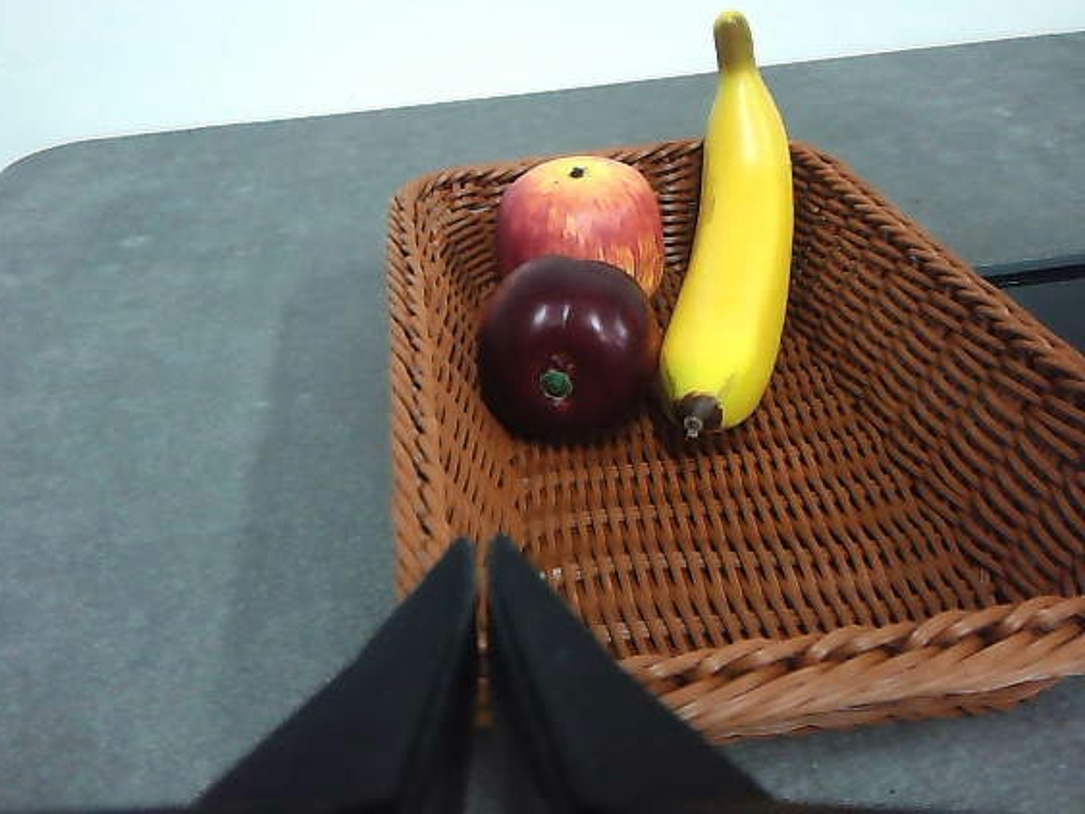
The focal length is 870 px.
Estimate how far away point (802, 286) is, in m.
0.371
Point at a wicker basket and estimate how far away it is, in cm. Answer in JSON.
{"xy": [850, 558], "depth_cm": 26.5}
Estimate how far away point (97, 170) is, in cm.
63.5
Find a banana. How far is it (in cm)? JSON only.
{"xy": [723, 336], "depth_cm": 29.6}
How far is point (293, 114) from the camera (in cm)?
69.4
